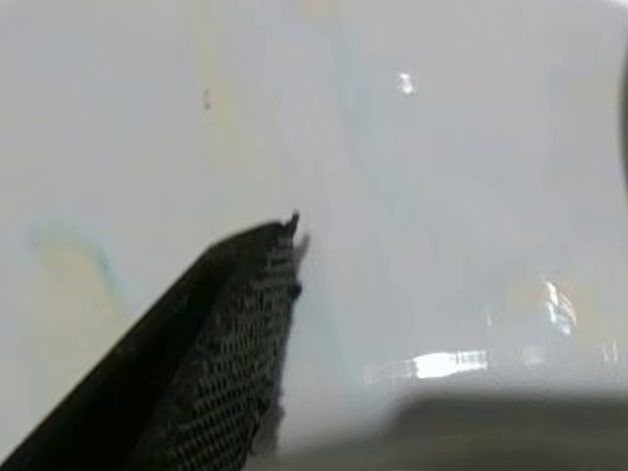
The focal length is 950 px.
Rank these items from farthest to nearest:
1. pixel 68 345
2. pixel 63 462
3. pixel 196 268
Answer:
pixel 68 345 > pixel 196 268 > pixel 63 462

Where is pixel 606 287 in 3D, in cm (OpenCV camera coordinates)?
(4.1, 0.7, 13.0)

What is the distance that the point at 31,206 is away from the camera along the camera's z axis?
0.147 metres

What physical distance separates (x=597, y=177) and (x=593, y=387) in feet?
0.101

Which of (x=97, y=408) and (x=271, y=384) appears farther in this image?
(x=271, y=384)

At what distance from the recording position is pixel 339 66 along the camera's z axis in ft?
0.481

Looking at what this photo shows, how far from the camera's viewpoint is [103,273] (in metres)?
0.142

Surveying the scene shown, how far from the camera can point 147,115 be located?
14.9 cm

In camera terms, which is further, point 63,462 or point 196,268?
point 196,268

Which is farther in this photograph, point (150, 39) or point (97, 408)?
point (150, 39)

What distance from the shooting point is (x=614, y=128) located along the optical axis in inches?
5.38

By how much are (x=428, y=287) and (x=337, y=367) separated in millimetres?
17

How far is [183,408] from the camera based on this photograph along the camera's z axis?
95 millimetres

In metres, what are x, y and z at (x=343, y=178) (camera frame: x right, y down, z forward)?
(0.005, -0.008, 0.141)

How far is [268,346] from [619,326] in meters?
0.048

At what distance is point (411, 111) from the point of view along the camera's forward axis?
14.3 centimetres

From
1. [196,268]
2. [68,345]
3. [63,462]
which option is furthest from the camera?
[68,345]

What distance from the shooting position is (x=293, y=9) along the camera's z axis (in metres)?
0.151

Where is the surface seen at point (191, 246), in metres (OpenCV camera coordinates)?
(-0.016, 0.002, 0.141)

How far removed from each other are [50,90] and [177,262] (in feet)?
0.106

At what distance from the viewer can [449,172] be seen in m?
0.139

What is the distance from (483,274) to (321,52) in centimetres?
4.2

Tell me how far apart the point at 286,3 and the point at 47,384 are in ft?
0.212
